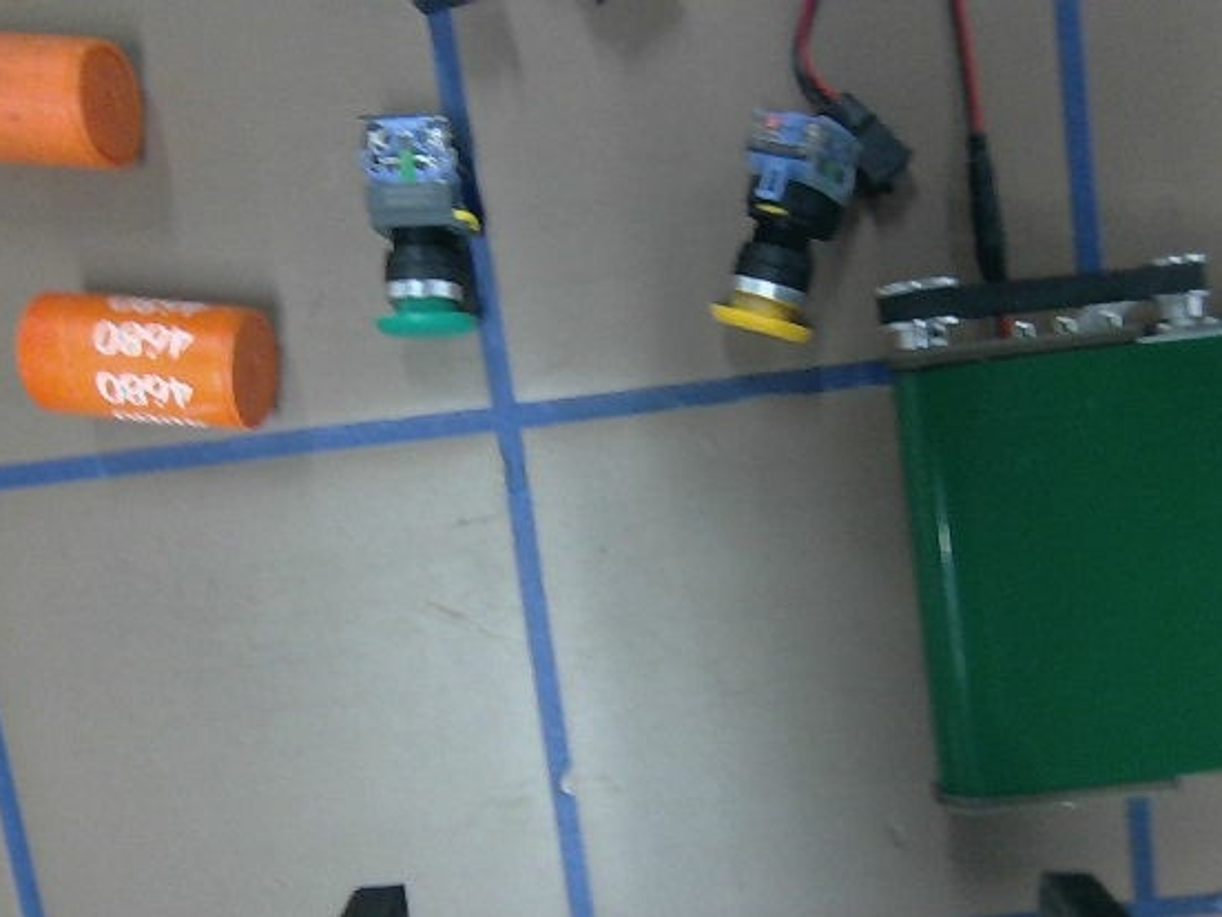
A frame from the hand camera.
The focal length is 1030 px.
Looking at the labelled orange cylinder near (100, 355), how wide is it (cm)? Reply in plain English. Answer: Roughly 4.5 cm.
How far back from the lens is the labelled orange cylinder near (100, 355) (cm)? Reply in plain English. Answer: Looks like 37.3 cm.
